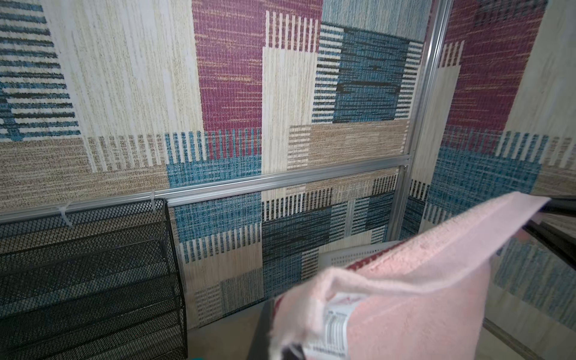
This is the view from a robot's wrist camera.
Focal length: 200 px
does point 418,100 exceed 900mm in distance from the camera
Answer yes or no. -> no
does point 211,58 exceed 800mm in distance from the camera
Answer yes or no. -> no
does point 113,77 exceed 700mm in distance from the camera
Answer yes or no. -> no
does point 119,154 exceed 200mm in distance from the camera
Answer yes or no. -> yes
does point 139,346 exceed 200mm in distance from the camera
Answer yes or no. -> yes
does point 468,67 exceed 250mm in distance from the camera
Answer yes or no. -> yes
